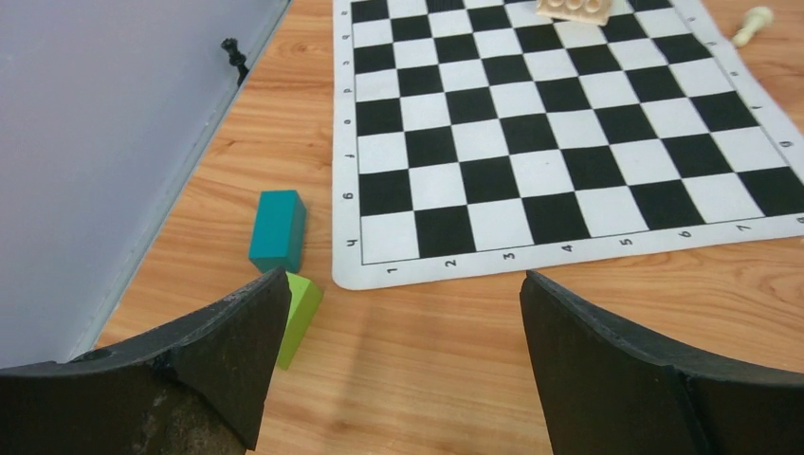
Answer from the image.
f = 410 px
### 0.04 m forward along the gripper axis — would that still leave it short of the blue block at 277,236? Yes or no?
Yes.

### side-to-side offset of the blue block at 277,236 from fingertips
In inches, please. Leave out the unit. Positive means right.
-3.2

